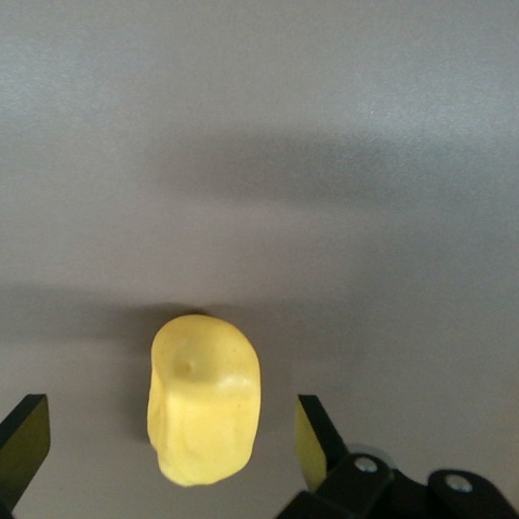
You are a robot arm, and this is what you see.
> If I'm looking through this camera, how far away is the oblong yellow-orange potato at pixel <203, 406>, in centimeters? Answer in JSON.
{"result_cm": 19.3}
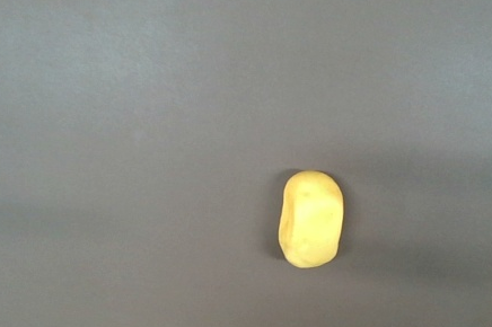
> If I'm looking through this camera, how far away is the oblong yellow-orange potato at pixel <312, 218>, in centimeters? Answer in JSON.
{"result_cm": 39.5}
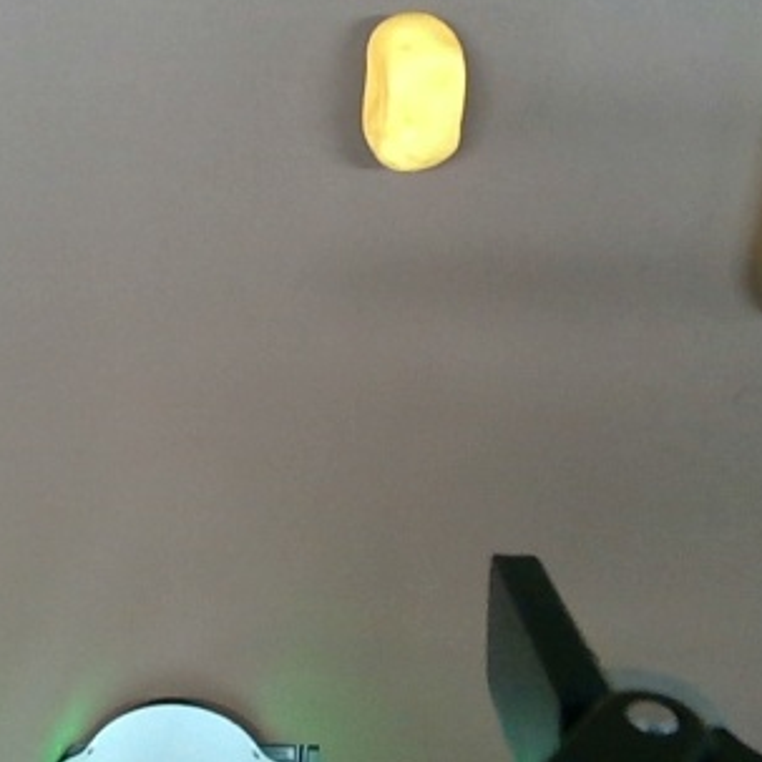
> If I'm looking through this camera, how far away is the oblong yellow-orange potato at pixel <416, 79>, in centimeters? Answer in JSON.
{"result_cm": 55.5}
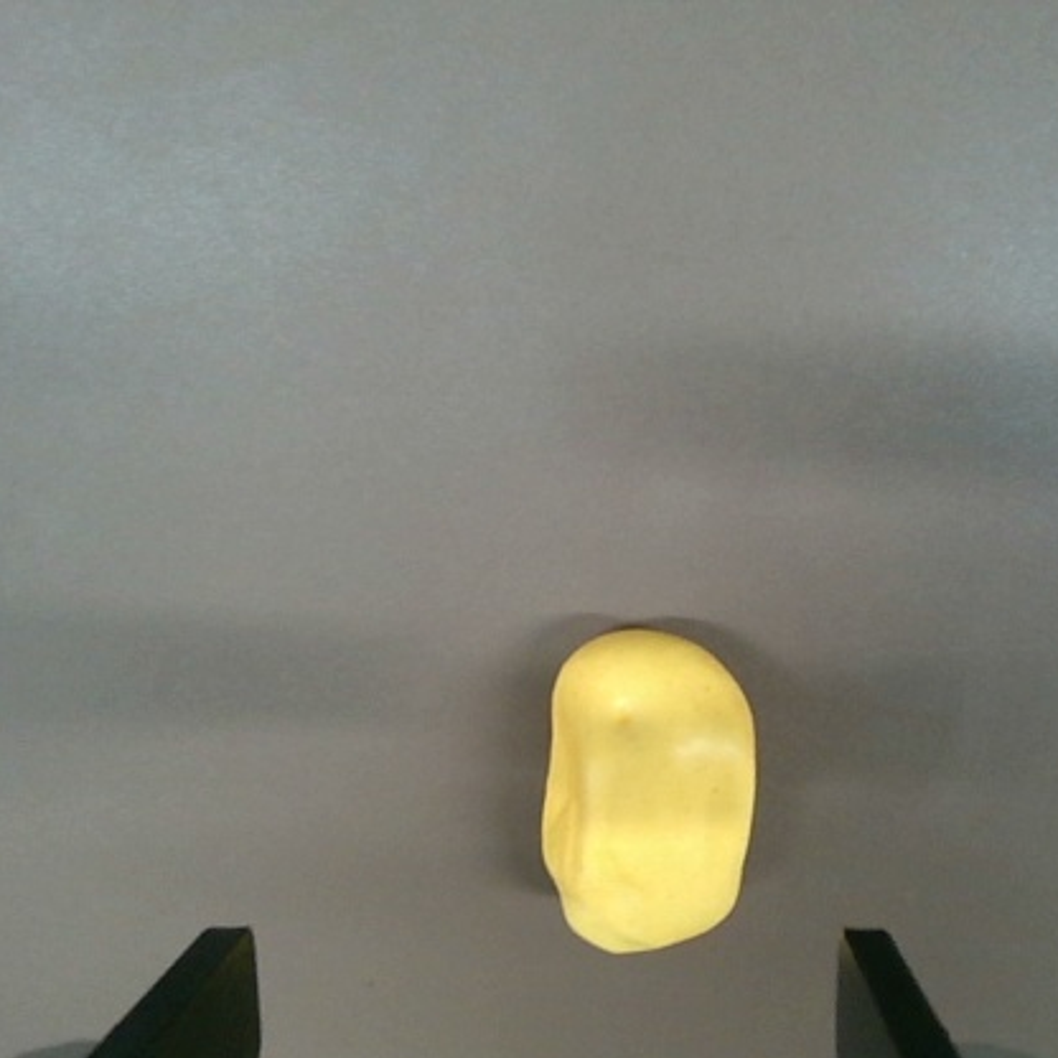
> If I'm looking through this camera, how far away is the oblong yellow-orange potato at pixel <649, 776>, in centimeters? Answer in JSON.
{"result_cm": 25.1}
